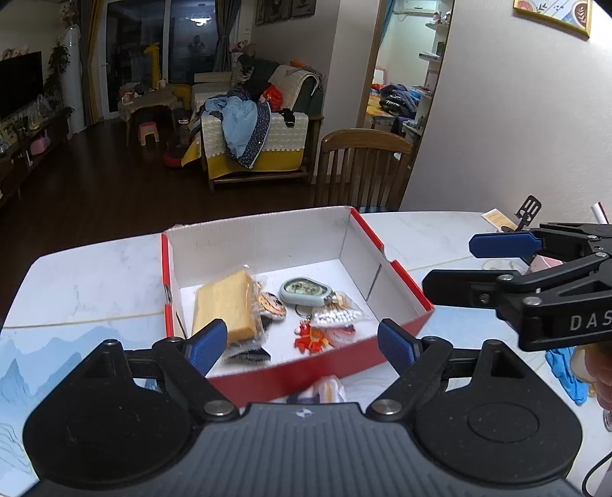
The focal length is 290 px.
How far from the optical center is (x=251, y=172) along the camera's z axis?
1948 mm

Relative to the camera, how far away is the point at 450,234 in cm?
61.5

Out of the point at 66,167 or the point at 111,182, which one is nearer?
the point at 111,182

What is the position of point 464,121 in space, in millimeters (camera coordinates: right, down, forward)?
(593, -492, 849)

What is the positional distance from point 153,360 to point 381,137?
1.18 metres

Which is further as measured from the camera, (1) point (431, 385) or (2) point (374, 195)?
(2) point (374, 195)

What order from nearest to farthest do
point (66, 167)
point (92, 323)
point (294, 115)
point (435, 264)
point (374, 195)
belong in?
point (92, 323)
point (435, 264)
point (374, 195)
point (294, 115)
point (66, 167)

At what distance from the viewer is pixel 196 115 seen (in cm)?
210.2

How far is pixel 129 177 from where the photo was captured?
2044 mm

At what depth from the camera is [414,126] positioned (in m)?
2.80

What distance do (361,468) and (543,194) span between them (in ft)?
3.10

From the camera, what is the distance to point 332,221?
0.43 m

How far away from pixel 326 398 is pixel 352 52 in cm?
207.4

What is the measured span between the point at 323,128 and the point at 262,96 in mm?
504

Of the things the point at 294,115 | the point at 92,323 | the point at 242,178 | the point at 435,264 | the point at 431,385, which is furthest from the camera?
the point at 242,178

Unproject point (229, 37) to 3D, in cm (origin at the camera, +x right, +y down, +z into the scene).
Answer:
(-113.0, -333.0, 332.6)

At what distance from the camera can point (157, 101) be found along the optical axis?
251.5 cm

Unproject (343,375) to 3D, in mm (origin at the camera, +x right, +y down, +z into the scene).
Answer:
(49, 149, 329)

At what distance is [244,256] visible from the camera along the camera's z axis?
0.41m

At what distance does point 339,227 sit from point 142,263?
0.34 m

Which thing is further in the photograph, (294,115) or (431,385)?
(294,115)

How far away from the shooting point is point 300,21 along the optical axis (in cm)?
187.5

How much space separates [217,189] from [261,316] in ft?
5.91
